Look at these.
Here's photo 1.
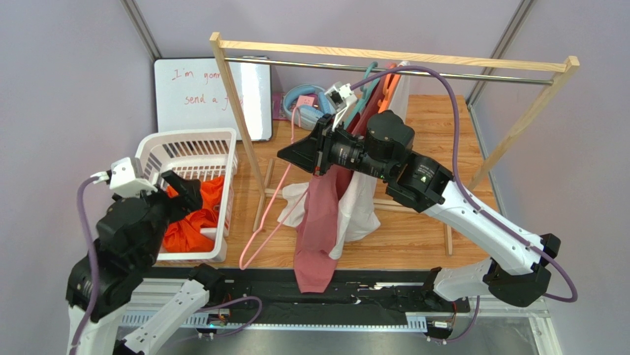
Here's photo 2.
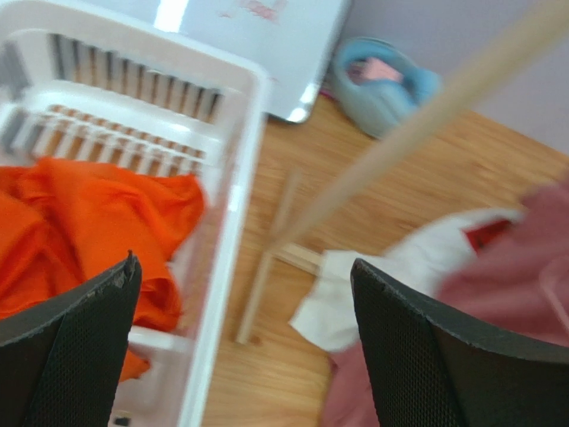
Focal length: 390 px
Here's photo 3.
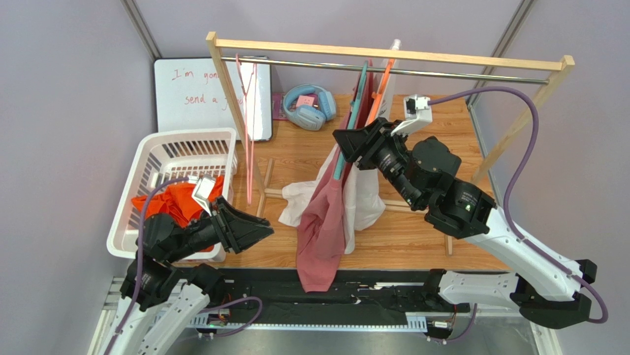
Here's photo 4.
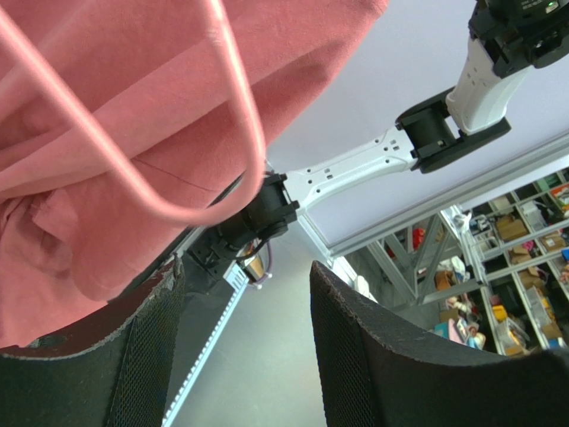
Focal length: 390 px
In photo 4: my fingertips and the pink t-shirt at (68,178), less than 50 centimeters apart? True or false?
true

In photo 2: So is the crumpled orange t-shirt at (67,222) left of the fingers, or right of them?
I'd say left.

